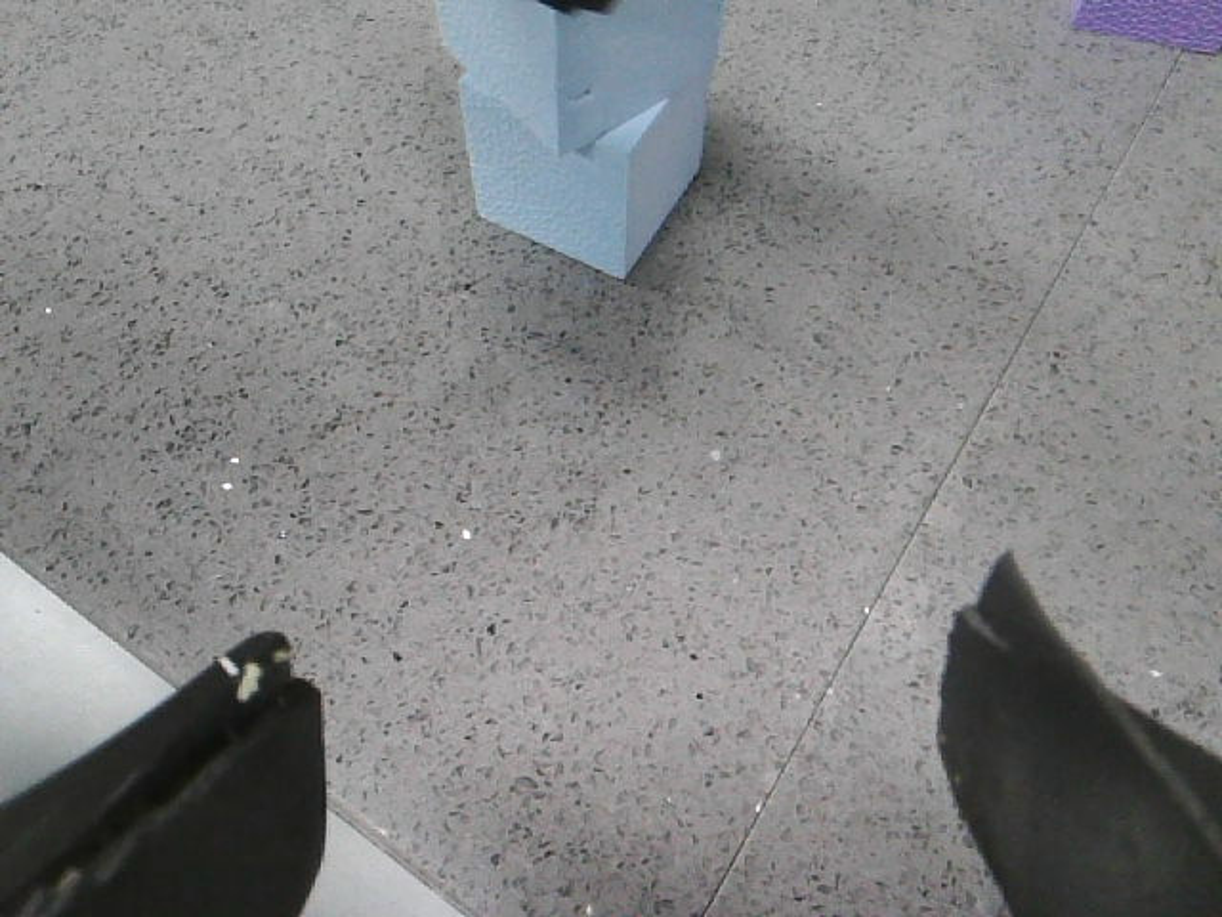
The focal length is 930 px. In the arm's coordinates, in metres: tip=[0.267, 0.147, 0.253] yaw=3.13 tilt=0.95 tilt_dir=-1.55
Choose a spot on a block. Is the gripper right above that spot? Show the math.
Block: pixel (596, 201)
Spot straight below the gripper: (656, 871)
Gap right in the picture ≈ -0.008 m
Gap up in the picture ≈ 0.185 m
Picture right, in the arm's axes = (cos(yaw), sin(yaw)) = (cos(3.13), sin(3.13)) = (-1.000, 0.012)
Picture up, in the arm's axes = (-sin(yaw), cos(yaw)) = (-0.012, -1.000)
Move = gap right × picture right + gap up × picture up = -0.008 × (-1.000, 0.012) + 0.185 × (-0.012, -1.000) = (0.006, -0.185) m
New position = tip + move = (0.267, 0.147) + (0.006, -0.185) = (0.273, -0.038) m
Length of the move = √(0.006² + (-0.185)²) = 0.185 m
Lined up (within 0.02 m)? 0.185 ≥ 0.02, so no
